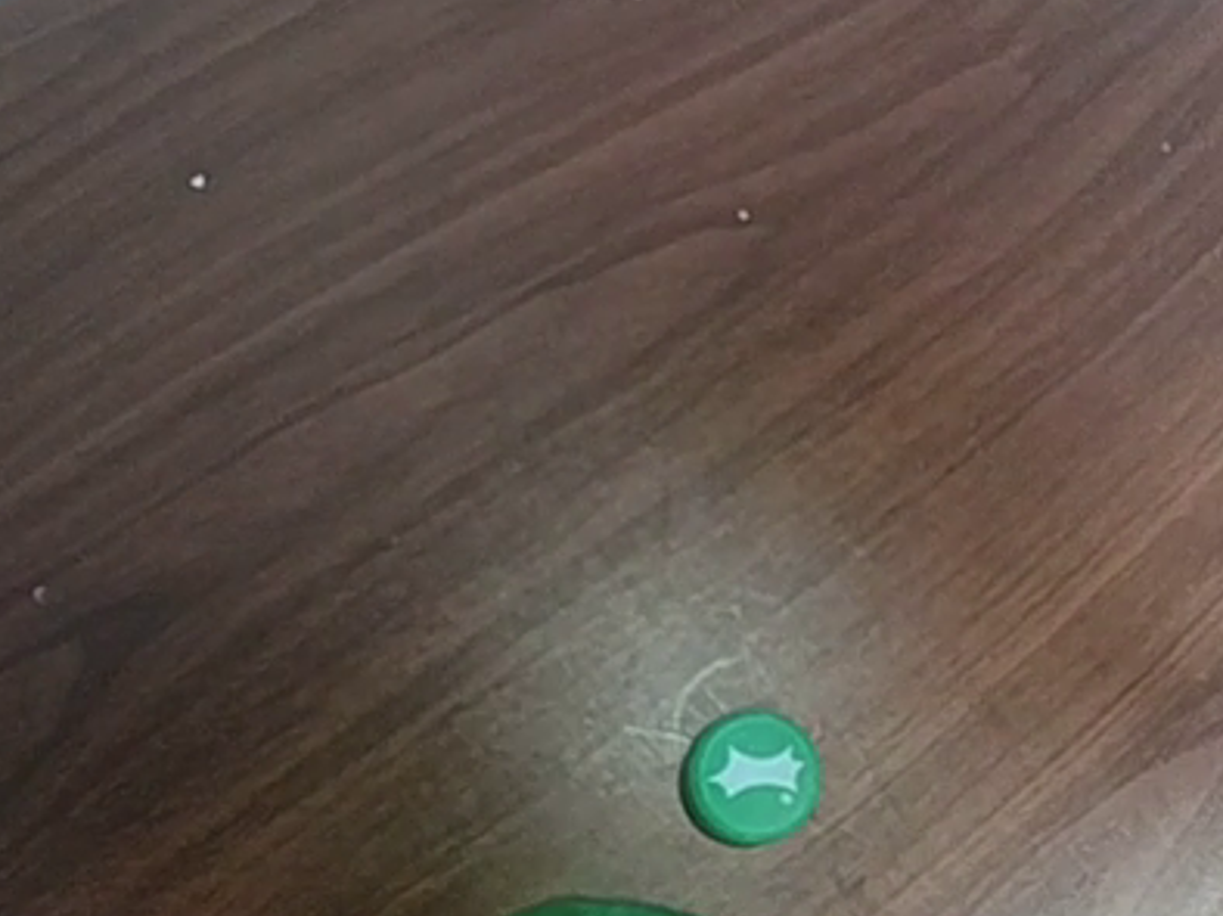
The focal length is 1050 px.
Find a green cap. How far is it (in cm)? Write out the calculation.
Location: (752, 762)
Opposite edges: (681, 779), (821, 779)
Span in pixels = 821 − 681 = 140 px
Physical span ≈ 3.0 cm
Distance = focal length × physical span / span in pixels = 1050 × 3.0 / 140 = 22.5 cm
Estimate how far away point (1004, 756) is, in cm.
23.2
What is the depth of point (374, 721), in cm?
23.0
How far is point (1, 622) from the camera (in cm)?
23.3
